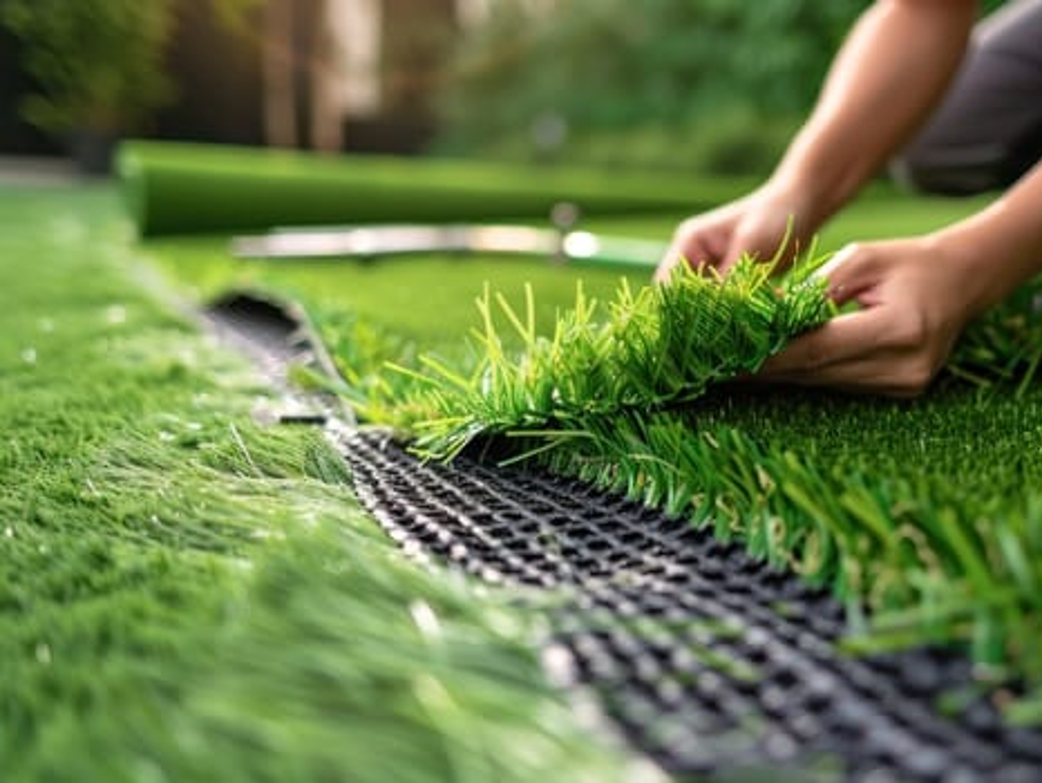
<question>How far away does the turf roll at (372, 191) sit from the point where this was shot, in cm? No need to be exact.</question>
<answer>Estimated at 225 cm.</answer>
